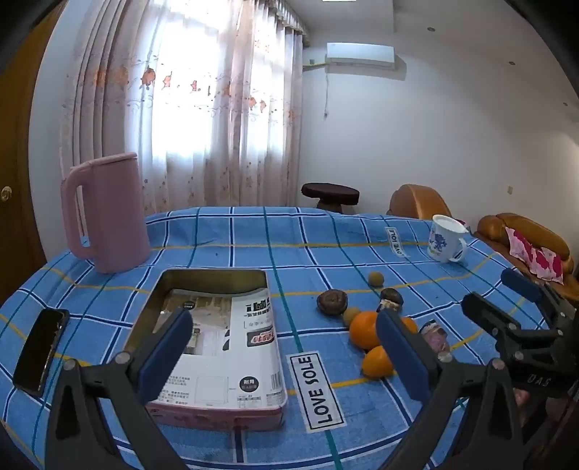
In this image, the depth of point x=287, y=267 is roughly 0.4 m.
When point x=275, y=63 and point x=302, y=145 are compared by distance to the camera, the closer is point x=275, y=63.
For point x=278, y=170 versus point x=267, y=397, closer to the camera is point x=267, y=397.
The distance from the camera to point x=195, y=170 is 1.2 m.
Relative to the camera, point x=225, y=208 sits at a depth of 0.5 m.
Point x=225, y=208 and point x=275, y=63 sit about 2.0 m from each other.
